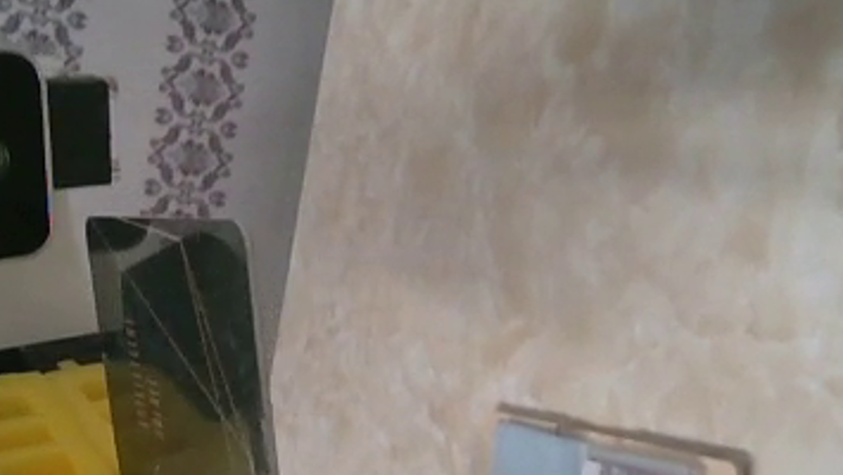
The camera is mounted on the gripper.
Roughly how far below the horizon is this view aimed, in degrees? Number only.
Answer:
26
